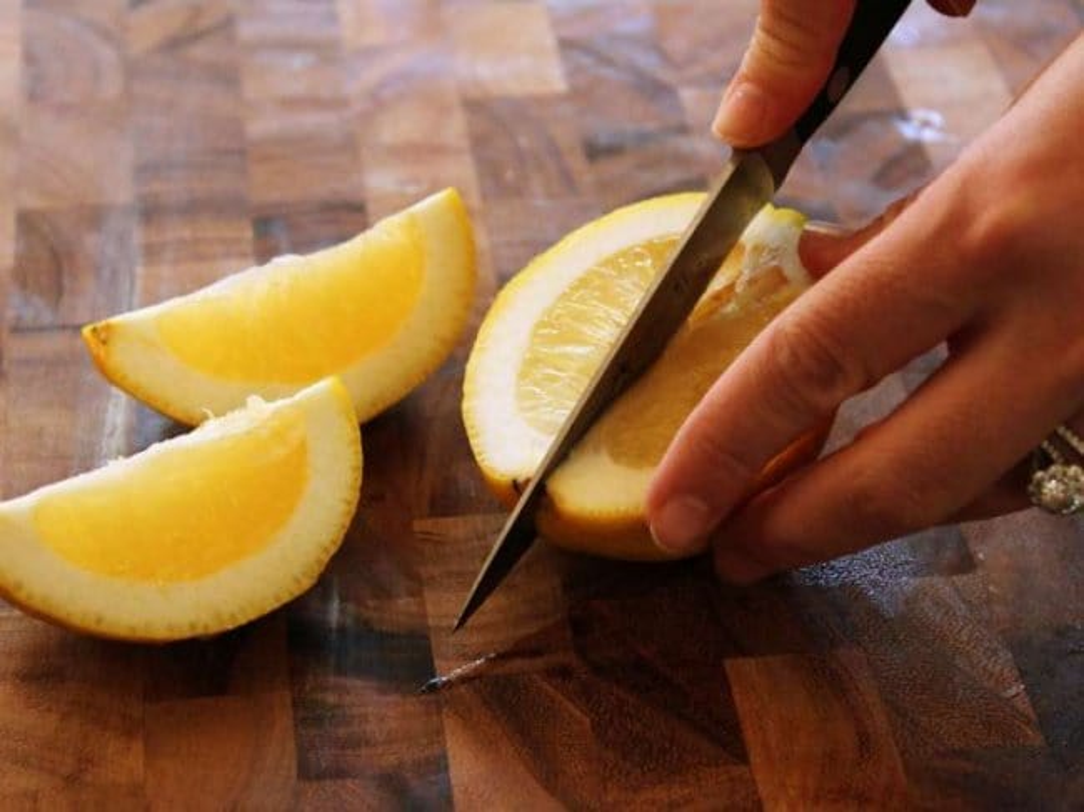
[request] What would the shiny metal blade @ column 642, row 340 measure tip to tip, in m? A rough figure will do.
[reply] 0.10
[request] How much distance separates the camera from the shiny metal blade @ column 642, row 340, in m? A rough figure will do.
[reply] 0.46
